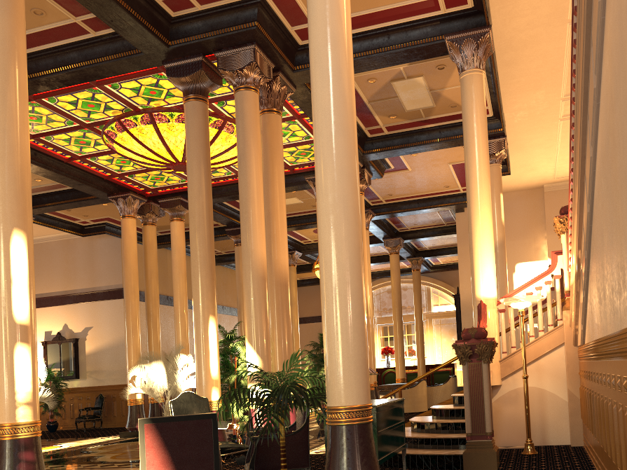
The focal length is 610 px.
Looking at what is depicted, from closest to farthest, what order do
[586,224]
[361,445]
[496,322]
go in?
[361,445]
[586,224]
[496,322]

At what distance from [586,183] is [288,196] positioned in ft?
40.5

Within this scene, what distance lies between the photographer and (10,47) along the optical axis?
21.0ft

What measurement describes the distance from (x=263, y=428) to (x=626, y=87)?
127 inches

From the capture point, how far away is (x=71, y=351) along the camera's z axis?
19875mm

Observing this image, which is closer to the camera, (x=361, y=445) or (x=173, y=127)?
(x=361, y=445)

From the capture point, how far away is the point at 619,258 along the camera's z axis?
384cm

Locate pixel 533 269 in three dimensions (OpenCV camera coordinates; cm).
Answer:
(650, 96, 1765)

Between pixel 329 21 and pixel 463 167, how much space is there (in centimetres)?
1113

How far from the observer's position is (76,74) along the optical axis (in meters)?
10.1

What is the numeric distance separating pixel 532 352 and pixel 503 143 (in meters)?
6.01

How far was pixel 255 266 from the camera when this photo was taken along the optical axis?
29.0ft

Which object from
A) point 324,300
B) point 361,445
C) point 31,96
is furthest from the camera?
point 31,96

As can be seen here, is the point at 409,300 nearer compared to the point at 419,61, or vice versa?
the point at 419,61

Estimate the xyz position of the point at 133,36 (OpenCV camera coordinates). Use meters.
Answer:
(-2.42, -2.58, 9.15)

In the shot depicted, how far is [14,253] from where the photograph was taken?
5.94 m

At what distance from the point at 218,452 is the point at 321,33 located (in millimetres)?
3483

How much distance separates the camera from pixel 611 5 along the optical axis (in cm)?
388

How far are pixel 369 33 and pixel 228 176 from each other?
22.3 ft

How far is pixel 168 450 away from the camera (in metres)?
4.98

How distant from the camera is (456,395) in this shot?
7.99 metres

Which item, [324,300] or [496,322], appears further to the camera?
[496,322]

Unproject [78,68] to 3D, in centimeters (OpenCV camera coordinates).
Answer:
(-343, -234, 996)
